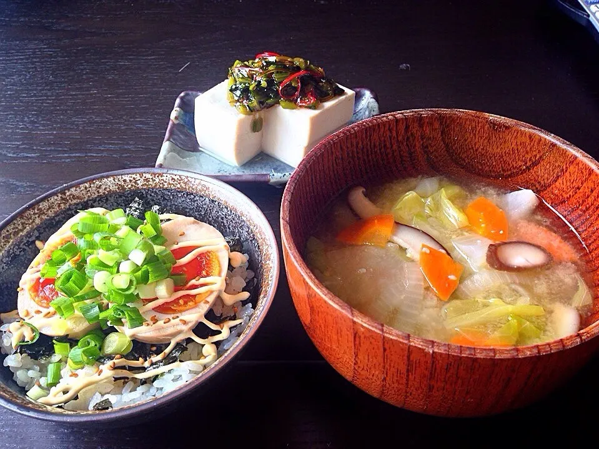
Input: How long is the napa cabbage piece seen at column 492, row 313 in reality?
[1] 3.3 centimeters [2] 5.3 centimeters [3] 8.7 centimeters
Output: 1
Input: real length of the chilled tofu seen at column 271, row 127?
[1] 7.5 centimeters [2] 3.9 centimeters
Output: 1
